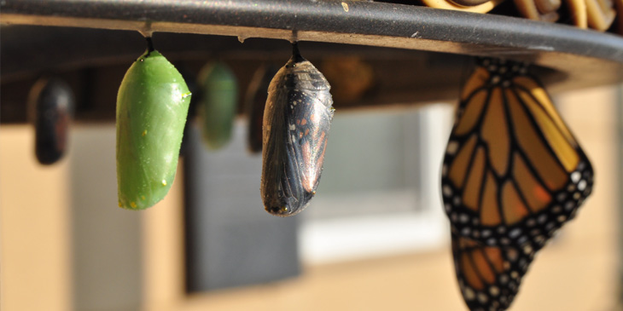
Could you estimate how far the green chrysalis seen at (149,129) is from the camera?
Roughly 16.1cm.

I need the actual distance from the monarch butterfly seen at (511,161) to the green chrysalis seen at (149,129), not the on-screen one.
roughly 9.0cm

